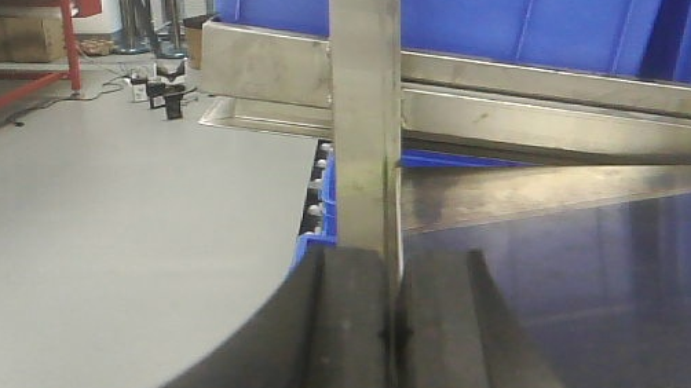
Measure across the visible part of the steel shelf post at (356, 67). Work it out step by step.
Actual size ≈ 6.1 cm
Edge pixels: (331, 68), (399, 67)
Size in the image = sqrt((399 - 331)^2 + (68 - 67)^2) = 68 px
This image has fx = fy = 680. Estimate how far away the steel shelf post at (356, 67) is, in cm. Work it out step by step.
Depth = focal length * actual size / size in the image = 680 * 6.1 / 68 = 61.0 cm
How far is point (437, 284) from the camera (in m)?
0.10
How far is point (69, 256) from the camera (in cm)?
189.7
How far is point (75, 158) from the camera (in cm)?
270.3
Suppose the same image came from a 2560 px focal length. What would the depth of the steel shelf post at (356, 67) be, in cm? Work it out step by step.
Depth = focal length * actual size / size in the image = 2560 * 6.1 / 68 = 229.6 cm
